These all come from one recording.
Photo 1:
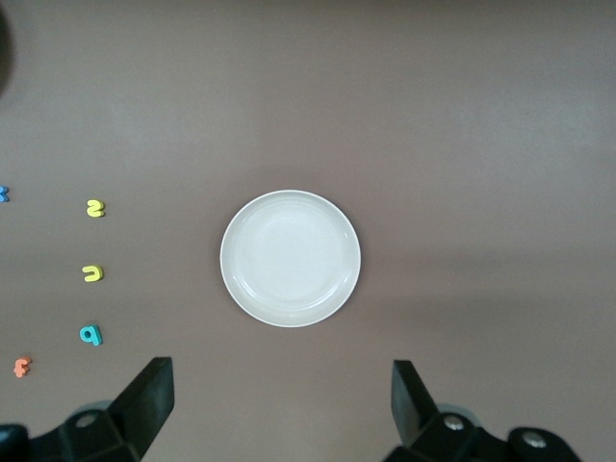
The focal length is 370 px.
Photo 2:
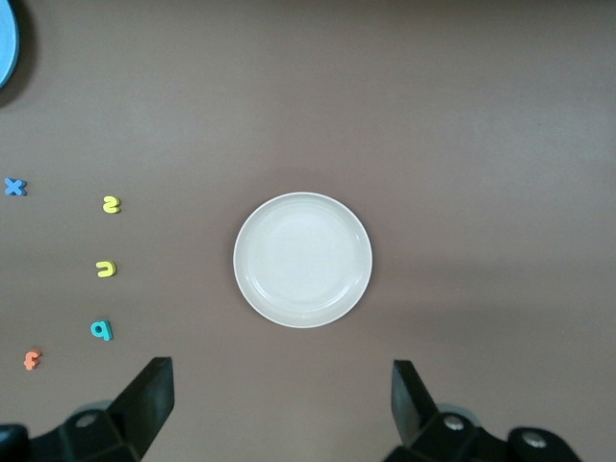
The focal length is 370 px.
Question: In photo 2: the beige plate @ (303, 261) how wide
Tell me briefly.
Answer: For the beige plate @ (303, 261), the width is 20.0 centimeters.

